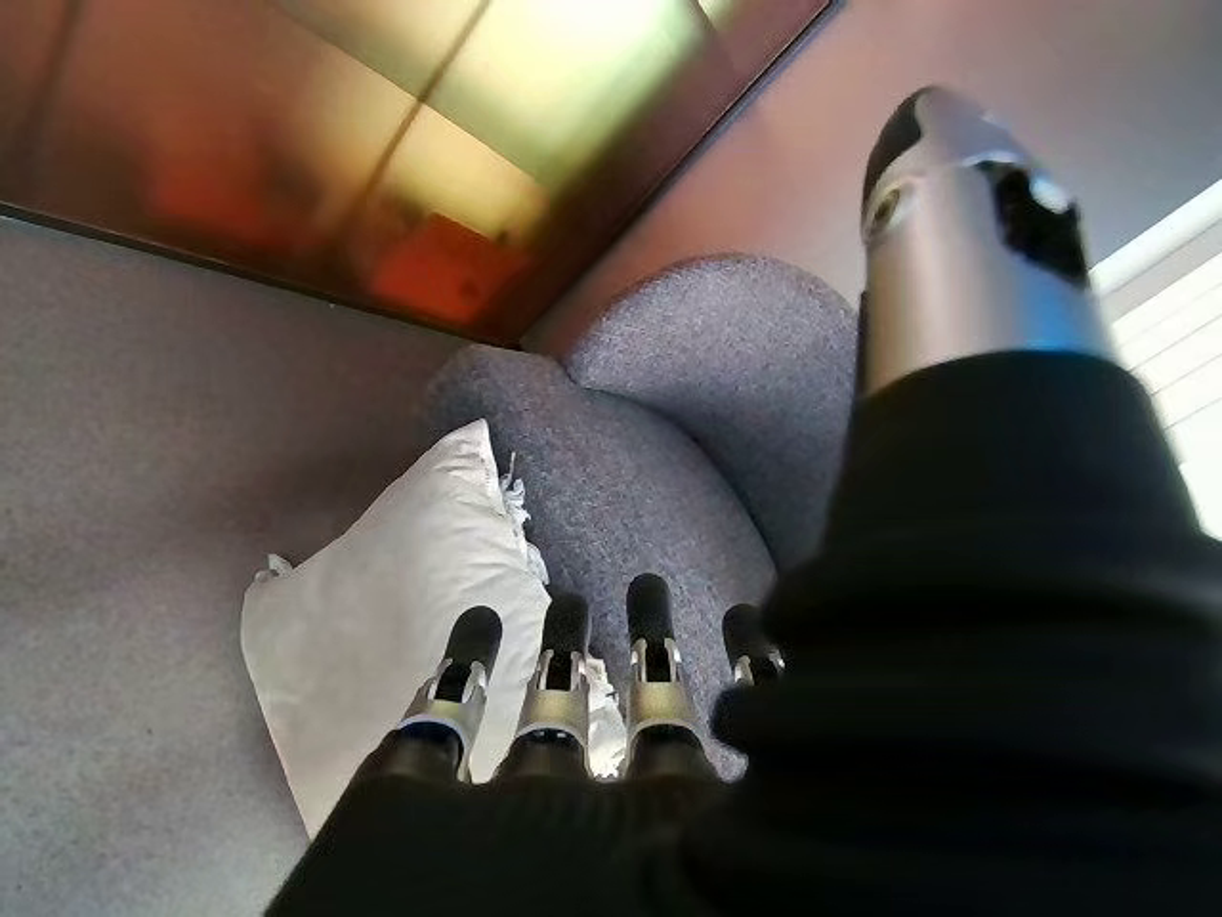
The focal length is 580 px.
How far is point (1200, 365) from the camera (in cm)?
152.5
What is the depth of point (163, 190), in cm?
94.9
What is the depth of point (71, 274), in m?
0.870
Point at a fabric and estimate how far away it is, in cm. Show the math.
Pixel: (736, 344)
Opposite edges: (700, 442), (836, 292)
Apparent size = √((836 − 700)² + (442 − 292)²) = 202 px
Physical size ≈ 37.7 cm
Depth = focal length × physical size ÷ apparent size = 580 × 37.7 ÷ 202 = 108.2 cm
